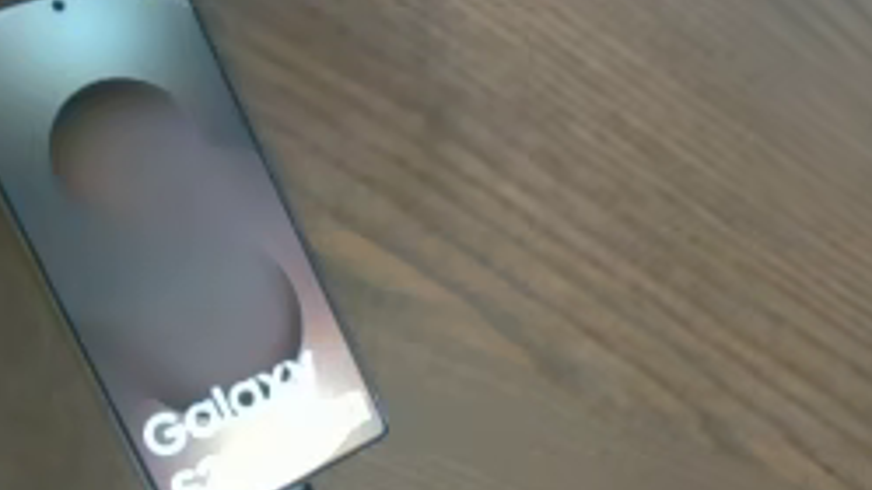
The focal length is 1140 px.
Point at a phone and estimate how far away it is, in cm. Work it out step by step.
Position in the image: (82, 68)
Opposite edges: (51, 288), (275, 182)
Apparent size = sqrt((275 - 51)**2 + (288 - 182)**2) = 248 px
Physical size ~ 7.5 cm
Distance from the camera = focal length * physical size / apparent size = 1140 * 7.5 / 248 = 34.5 cm
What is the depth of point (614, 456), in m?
0.44
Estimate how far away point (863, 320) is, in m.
0.51
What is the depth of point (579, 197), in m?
0.43
